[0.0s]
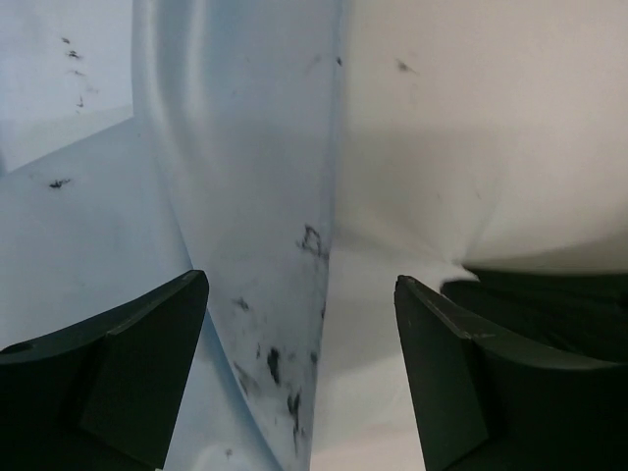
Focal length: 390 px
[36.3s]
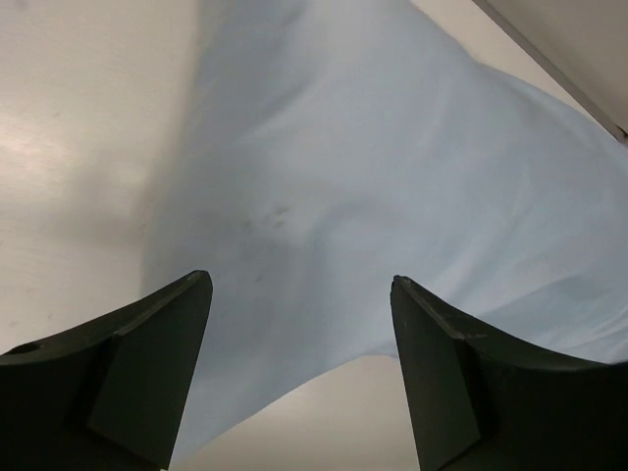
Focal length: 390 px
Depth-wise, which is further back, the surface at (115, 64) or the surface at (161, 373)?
The surface at (115, 64).

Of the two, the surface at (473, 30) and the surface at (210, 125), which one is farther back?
The surface at (473, 30).

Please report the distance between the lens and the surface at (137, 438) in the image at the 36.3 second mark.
9.1 cm.

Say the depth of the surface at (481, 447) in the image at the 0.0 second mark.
7.3 cm.

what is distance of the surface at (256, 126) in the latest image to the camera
41.1 cm.

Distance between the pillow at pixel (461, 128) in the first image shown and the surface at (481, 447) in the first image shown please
13.5 cm.

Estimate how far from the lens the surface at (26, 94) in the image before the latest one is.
25.4 cm.

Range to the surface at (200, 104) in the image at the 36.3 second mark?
37.2 cm.

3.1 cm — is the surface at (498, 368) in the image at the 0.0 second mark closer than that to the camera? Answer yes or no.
No.

